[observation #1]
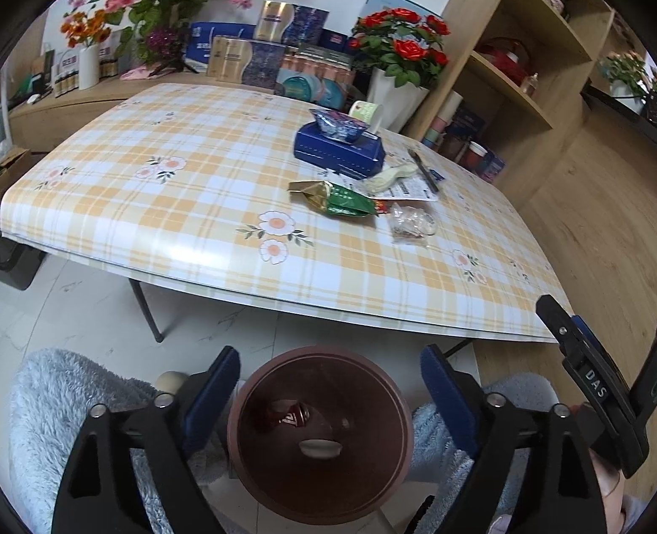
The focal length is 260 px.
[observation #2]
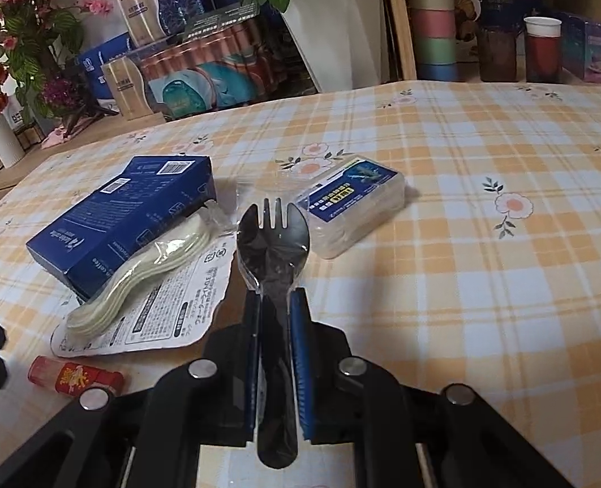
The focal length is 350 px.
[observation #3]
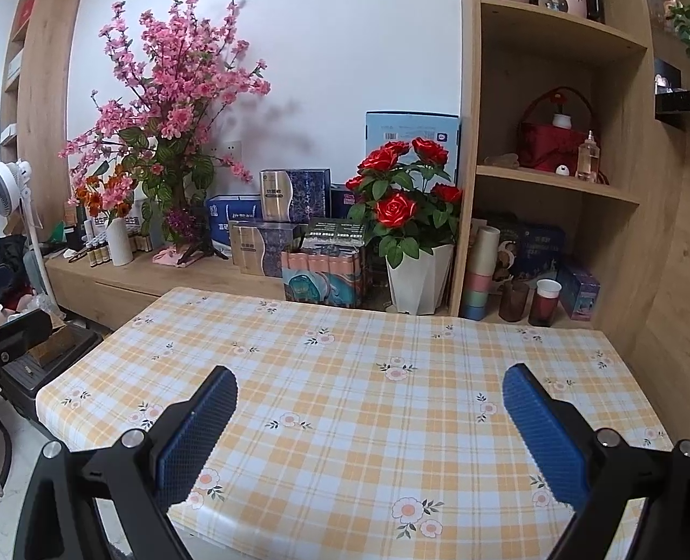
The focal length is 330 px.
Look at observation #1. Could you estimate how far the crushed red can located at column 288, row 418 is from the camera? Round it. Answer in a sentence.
The distance between the camera and the crushed red can located at column 288, row 418 comes out to 18 in.
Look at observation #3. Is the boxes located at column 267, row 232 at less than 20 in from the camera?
Nope.
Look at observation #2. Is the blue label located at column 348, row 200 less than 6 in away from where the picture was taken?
Nope.
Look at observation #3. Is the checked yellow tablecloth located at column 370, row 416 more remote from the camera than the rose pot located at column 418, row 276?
Nope.
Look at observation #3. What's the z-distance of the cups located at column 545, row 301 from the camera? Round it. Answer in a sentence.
The cups located at column 545, row 301 are at a depth of 28 in.
